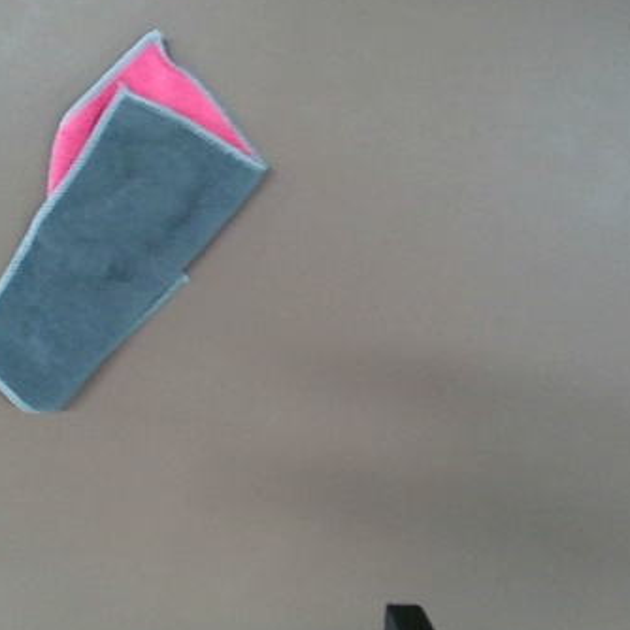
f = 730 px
1. From the end effector's own viewpoint, up or down to point at the pink cloth @ (148, 68)?
Up
2. distance left right from fingers to the pink cloth @ (148, 68)?
Left 3.7 centimeters
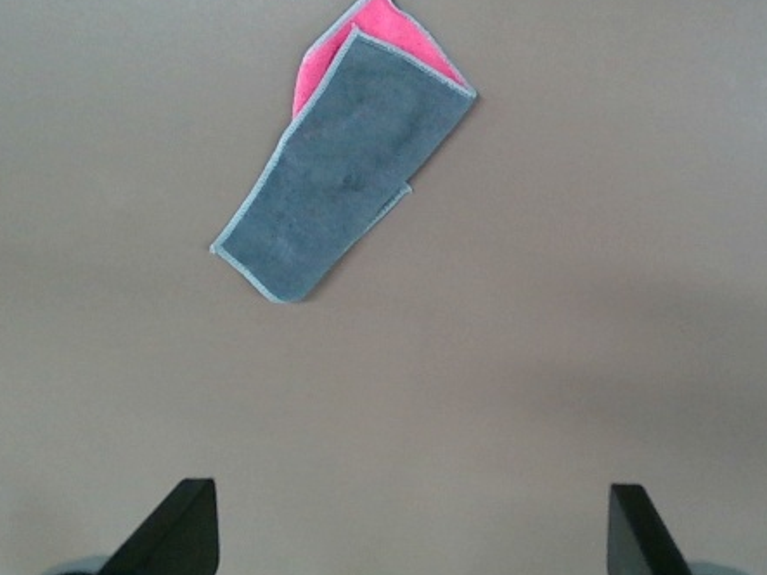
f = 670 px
3. From the end effector's own viewpoint, up or down to point at the pink cloth @ (376, 16)?
Up
4. distance left right from fingers to the pink cloth @ (376, 16)?
Left 5.5 centimeters
